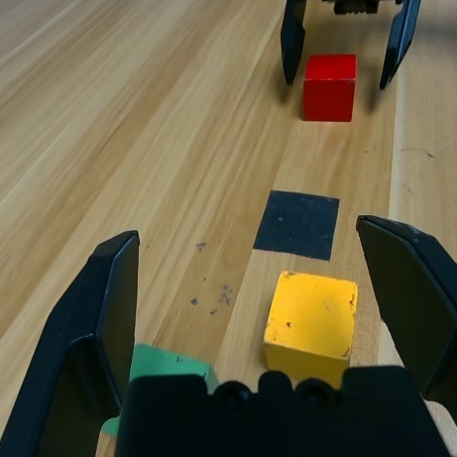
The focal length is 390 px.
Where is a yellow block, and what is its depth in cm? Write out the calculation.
Location: (310, 321)
Edges: (267, 321), (352, 336)
Size in pixels = √((352 - 267)² + (336 - 321)²) = 86 px
Actual size ≈ 3.8 cm
Depth = focal length · actual size / size in pixels = 390 · 3.8 / 86 = 17.2 cm
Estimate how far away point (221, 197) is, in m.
0.297
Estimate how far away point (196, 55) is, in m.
0.440
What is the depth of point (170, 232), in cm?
28.3
